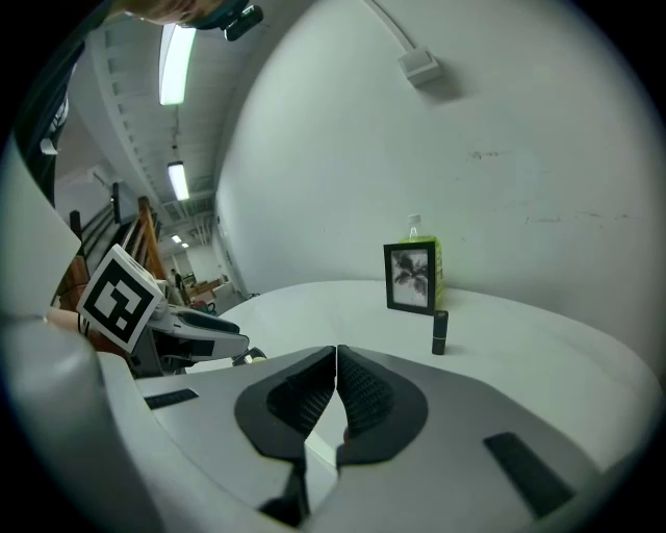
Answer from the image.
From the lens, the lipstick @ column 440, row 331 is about 19 centimetres away.
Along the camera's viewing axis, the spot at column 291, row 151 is 65 centimetres out.
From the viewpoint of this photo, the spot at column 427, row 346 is 23 centimetres away.
